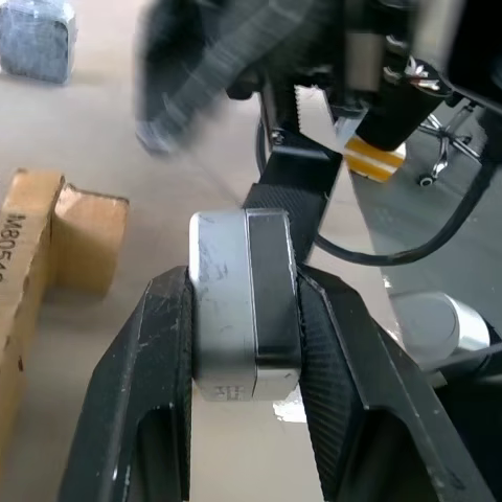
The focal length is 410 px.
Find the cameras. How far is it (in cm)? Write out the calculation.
Location: (242, 304)
Endpoints: (240, 211), (248, 401)
Span in the image = √((248 − 240)² + (401 − 211)²) = 190 px
Actual span ≈ 4.1 cm
Depth = focal length × actual span ÷ span in the image = 410 × 4.1 ÷ 190 = 8.8 cm
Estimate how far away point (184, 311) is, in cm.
7.5
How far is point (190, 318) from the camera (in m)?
0.079
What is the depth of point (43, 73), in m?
0.237
